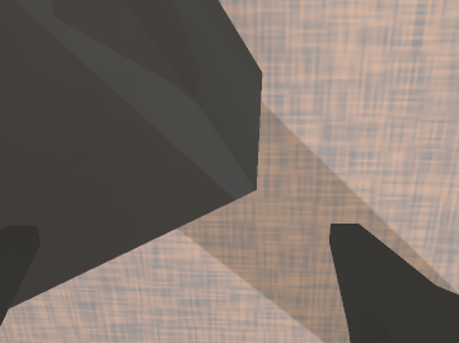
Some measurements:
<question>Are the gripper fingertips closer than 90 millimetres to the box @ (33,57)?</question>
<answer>yes</answer>
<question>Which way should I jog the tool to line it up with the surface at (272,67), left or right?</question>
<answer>right</answer>
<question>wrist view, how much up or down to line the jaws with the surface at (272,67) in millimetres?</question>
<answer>up 5 millimetres</answer>
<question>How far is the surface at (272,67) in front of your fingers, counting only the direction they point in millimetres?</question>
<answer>approx. 99 millimetres</answer>
